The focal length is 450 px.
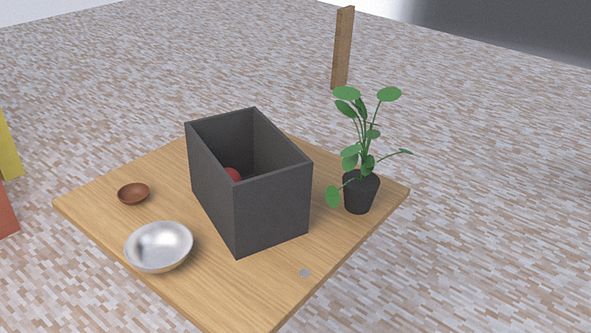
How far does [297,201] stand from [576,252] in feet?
6.51

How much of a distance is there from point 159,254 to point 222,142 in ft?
1.11

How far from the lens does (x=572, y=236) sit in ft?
8.10

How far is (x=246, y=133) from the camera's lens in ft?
4.12

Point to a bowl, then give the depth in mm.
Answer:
[133, 193], 1248 mm

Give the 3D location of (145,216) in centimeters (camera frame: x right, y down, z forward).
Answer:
(-39.1, 13.0, 118.2)

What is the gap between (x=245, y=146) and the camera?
1279 mm

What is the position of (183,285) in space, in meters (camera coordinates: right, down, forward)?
(-0.249, 0.263, 1.003)

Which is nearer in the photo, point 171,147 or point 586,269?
point 171,147

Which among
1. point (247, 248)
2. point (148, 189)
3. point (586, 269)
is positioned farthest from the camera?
point (586, 269)

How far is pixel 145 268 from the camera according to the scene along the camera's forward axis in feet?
3.20

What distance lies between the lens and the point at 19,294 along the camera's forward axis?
201.3cm

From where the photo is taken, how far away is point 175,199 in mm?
1241

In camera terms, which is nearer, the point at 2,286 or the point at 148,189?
the point at 148,189

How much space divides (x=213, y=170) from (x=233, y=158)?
9.87 inches

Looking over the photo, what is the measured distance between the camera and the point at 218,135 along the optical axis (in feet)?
3.98

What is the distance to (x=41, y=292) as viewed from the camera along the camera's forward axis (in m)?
2.03

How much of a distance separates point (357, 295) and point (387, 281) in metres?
0.17
